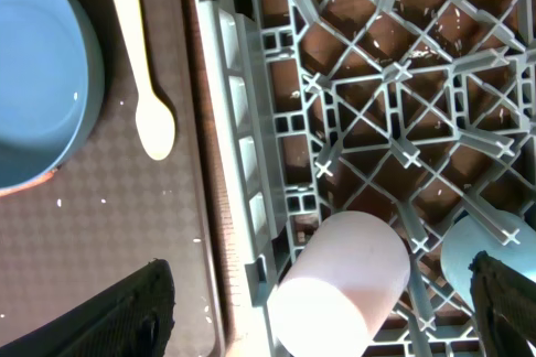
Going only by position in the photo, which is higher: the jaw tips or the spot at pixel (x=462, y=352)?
the jaw tips
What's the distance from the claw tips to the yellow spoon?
approximately 26.8 cm
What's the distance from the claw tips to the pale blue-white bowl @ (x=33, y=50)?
approximately 36.1 cm
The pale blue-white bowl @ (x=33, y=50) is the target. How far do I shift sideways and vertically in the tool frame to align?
left: 25.4 cm / up: 2.7 cm
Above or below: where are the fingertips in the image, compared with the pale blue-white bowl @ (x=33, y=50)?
below
